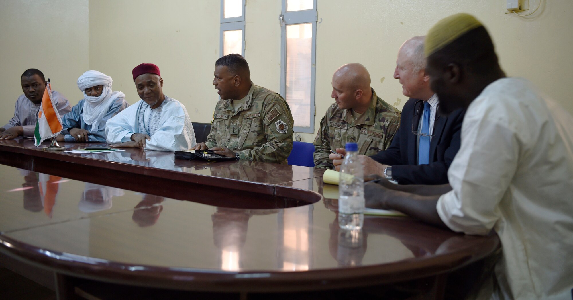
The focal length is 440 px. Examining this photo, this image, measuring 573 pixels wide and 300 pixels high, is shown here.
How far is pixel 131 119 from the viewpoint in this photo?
157 inches

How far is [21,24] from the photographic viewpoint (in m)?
5.57

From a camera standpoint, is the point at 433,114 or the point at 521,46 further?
the point at 521,46

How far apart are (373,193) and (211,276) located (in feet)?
2.25

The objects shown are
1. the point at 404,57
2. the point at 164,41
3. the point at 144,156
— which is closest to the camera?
the point at 404,57

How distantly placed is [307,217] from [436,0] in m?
2.91

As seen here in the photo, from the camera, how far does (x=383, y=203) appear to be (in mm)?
1362

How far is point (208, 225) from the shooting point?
1.25 metres

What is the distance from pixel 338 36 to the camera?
4156mm

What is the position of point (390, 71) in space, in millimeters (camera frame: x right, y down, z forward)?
(916, -687, 3848)

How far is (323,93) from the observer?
4.30 metres

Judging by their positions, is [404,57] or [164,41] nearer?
[404,57]

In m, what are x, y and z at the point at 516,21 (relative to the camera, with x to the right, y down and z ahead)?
(1.73, -0.96, 3.27)

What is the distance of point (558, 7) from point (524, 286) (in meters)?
2.72

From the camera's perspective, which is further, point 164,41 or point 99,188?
point 164,41

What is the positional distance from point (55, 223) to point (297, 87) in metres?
3.43

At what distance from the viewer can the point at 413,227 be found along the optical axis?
125 centimetres

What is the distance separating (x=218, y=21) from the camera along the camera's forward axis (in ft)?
16.3

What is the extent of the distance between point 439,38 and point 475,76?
0.48ft

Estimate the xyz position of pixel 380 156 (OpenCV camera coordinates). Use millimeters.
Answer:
(543, 39, 2518)

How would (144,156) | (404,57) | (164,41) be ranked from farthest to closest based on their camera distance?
(164,41), (144,156), (404,57)

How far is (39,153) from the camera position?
10.5 ft

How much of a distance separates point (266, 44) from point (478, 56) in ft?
11.8
